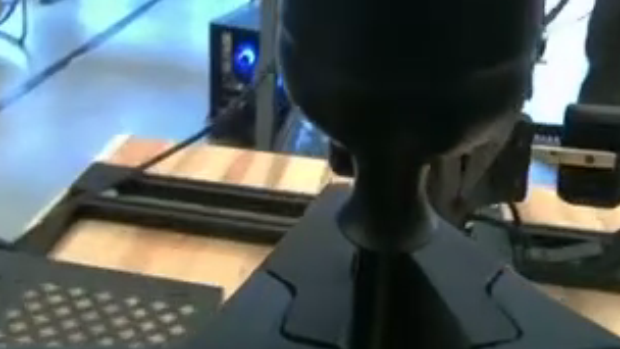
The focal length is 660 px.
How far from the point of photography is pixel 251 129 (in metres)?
2.410

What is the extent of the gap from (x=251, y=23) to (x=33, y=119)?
40.87 inches

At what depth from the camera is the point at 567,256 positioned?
64.6 centimetres

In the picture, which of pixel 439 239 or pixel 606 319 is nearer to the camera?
pixel 439 239

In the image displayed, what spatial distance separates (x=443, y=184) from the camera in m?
0.412

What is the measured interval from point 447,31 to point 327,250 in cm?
3.0

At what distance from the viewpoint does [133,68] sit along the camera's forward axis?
10.912ft

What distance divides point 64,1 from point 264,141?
2.868m

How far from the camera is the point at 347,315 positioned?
0.067 m

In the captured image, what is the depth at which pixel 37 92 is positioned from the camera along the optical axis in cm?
299.1

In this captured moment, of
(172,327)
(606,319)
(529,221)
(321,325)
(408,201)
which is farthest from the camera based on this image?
(529,221)

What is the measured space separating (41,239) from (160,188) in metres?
0.137

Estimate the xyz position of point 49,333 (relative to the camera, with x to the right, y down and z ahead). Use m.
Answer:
(-0.136, 0.083, 0.355)

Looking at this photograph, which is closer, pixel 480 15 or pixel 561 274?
pixel 480 15

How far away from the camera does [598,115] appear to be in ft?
1.327

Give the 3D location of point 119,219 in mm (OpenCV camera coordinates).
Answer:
(-197, 45, 689)

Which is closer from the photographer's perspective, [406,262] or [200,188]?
[406,262]

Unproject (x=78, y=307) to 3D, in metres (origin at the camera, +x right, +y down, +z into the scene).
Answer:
(-0.128, 0.073, 0.374)

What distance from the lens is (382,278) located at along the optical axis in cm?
8.7

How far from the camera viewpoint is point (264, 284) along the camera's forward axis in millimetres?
73

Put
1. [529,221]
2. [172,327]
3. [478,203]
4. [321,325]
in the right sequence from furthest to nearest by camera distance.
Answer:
[529,221] → [478,203] → [172,327] → [321,325]

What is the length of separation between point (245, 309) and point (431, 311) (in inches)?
0.78

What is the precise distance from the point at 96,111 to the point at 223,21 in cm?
77.1
